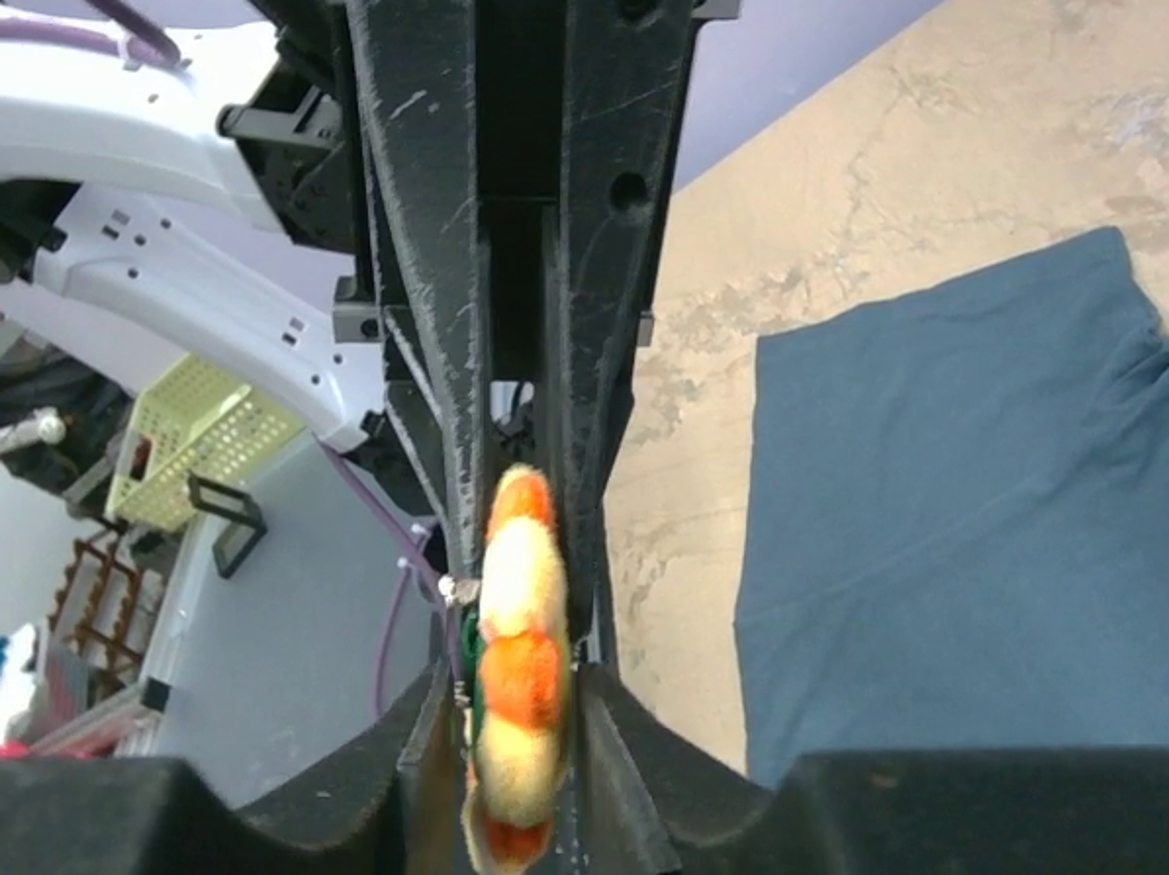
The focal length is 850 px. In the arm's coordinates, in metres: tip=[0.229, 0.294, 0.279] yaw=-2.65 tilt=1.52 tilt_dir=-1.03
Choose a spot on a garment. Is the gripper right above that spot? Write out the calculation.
Garment: pixel (1042, 574)
Spot straight below the gripper: below the image
Gap right in the image ≈ 0.065 m
Gap up in the image ≈ 0.132 m
Image right, in the arm's axes = (cos(yaw), sin(yaw)) = (cos(-2.65), sin(-2.65)) = (-0.882, -0.472)
Image up, in the arm's axes = (-sin(yaw), cos(yaw)) = (0.472, -0.882)
Move = gap right × image right + gap up × image up = 0.065 × (-0.882, -0.472) + 0.132 × (0.472, -0.882) = (0.005, -0.147) m
Target = tip + move = (0.229, 0.294) + (0.005, -0.147) = (0.234, 0.147) m
Distance to move = √(0.005² + (-0.147)²) = 0.147 m
Lined up (within 0.02 m)? 0.147 ≥ 0.02, so no
